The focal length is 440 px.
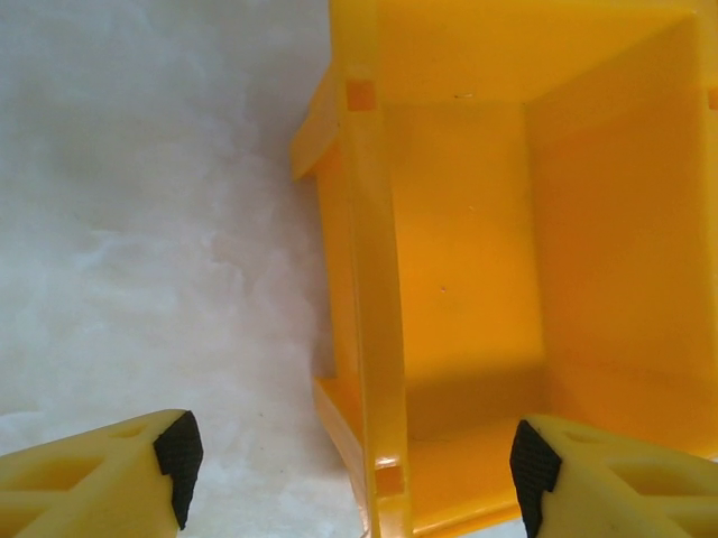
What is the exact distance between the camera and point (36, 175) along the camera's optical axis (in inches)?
5.85

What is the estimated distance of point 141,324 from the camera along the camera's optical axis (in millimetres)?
159

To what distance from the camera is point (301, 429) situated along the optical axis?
0.576 feet

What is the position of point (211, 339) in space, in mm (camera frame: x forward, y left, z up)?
(166, 53, -25)

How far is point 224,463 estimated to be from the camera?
6.59 inches

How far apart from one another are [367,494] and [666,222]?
12.8 cm

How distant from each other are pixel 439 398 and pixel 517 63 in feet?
0.448

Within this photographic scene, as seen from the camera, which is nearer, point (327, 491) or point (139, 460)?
point (139, 460)

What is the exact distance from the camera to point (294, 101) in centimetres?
17.3

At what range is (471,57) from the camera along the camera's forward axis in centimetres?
15.1

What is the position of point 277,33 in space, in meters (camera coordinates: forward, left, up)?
(0.171, 0.029, 0.093)

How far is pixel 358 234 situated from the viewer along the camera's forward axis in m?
0.100

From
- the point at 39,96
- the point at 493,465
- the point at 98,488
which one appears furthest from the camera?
the point at 493,465

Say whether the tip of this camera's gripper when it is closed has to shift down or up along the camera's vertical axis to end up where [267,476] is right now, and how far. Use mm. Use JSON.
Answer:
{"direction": "down", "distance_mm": 46}

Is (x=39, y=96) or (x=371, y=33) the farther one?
(x=39, y=96)

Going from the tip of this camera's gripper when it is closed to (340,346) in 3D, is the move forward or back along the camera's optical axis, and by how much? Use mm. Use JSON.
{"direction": "forward", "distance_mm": 81}

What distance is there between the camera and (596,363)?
0.179 meters

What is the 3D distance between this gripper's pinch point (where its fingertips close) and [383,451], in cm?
1.4

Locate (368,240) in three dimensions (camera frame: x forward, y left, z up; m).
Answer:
(0.100, -0.004, 0.007)

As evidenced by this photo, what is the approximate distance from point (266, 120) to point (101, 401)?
0.120m

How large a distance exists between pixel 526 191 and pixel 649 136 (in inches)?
2.35

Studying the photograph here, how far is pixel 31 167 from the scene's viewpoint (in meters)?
0.148

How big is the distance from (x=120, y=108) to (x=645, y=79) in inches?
7.06

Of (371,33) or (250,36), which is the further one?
(250,36)

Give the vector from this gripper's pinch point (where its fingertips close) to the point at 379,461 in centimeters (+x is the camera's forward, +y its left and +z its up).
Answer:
(0.9, -0.6, -1.0)

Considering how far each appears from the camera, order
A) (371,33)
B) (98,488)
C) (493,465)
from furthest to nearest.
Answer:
(493,465) > (371,33) > (98,488)

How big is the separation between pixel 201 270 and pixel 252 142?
5.2 cm
